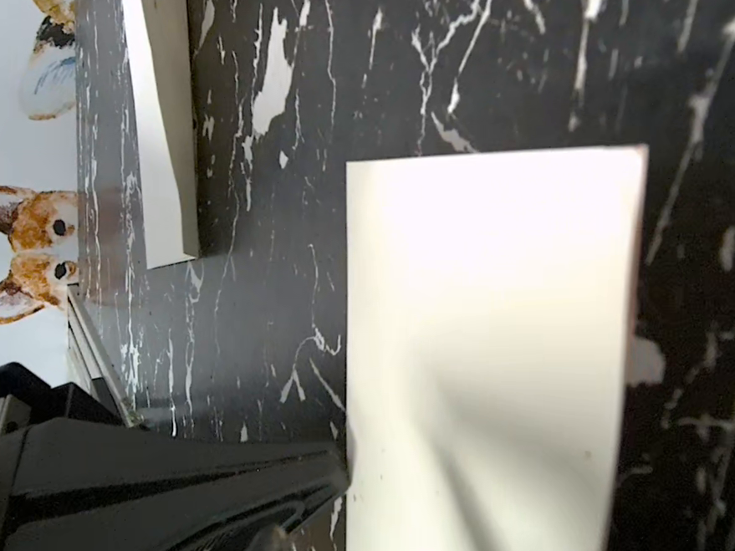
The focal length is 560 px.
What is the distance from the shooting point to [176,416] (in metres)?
0.32

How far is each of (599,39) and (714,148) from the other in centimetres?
2.6

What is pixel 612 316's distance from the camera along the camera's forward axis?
0.290 feet

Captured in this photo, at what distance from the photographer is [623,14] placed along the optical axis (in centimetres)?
8.2

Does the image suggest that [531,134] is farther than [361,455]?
No

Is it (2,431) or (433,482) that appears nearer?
(433,482)

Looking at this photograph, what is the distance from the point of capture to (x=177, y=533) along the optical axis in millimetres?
137

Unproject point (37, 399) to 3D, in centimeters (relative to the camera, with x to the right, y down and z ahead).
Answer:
(-9.8, 3.4, 18.0)

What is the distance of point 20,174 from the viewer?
620 mm

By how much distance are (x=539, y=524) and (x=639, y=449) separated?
2.6 cm

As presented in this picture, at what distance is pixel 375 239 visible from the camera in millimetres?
144

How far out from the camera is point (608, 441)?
92 millimetres

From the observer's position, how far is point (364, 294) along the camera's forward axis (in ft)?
0.50

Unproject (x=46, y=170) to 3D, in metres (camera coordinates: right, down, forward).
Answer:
(-0.343, -0.108, 0.630)

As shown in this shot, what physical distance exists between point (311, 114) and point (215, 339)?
0.412 ft

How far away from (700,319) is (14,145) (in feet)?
2.25

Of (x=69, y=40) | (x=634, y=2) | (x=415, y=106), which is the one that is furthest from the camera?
(x=69, y=40)

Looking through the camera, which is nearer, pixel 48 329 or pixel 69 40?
pixel 69 40

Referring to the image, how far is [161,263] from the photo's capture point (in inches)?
12.54

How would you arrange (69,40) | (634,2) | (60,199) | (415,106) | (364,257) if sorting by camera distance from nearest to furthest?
1. (634,2)
2. (415,106)
3. (364,257)
4. (69,40)
5. (60,199)

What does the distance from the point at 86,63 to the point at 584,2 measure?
20.16 inches

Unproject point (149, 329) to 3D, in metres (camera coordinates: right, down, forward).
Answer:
(-0.132, 0.029, 0.362)

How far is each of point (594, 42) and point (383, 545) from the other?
12.3cm
